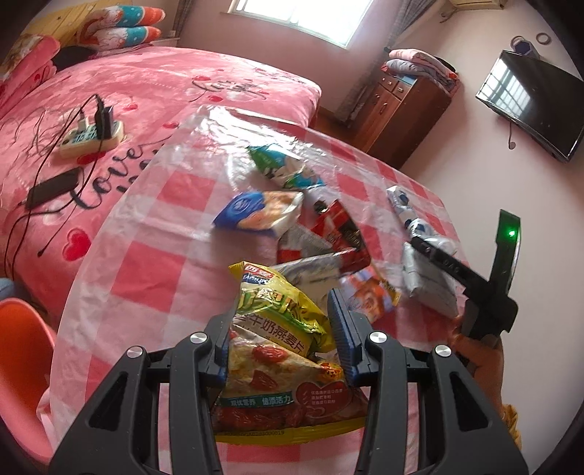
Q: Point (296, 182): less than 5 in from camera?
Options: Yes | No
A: No
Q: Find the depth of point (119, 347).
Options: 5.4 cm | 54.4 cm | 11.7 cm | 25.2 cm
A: 11.7 cm
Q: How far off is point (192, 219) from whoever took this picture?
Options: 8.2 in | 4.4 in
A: 8.2 in
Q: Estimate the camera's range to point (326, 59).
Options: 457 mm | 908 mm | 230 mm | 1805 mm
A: 1805 mm
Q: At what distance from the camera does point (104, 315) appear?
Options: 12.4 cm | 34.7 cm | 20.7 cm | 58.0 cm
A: 12.4 cm
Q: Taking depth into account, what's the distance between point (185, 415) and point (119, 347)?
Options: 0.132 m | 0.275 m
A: 0.132 m
